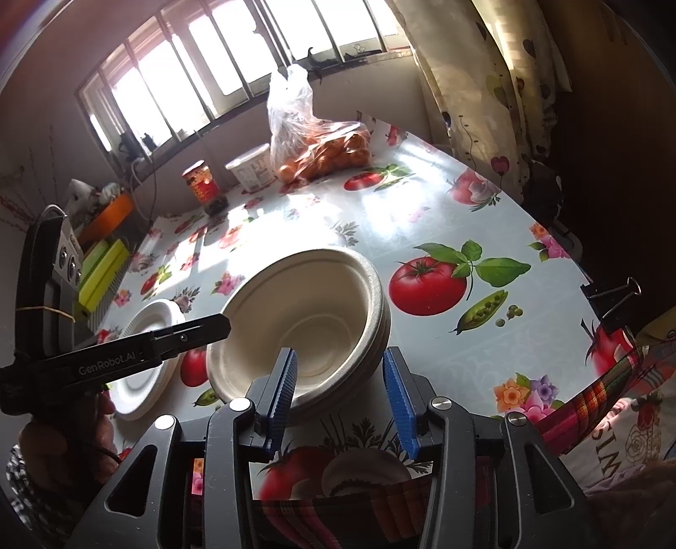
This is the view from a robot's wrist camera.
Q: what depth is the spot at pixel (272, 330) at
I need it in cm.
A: Looks like 20.6 cm.
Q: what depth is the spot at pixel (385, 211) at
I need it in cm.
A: Looks like 31.9 cm.
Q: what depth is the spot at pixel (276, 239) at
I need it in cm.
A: Looks like 36.5 cm.
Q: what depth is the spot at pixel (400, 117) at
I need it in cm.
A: Looks like 64.7 cm.
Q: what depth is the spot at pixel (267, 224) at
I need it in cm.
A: Looks like 41.6 cm.
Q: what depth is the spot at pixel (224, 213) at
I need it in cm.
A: Looks like 56.0 cm.
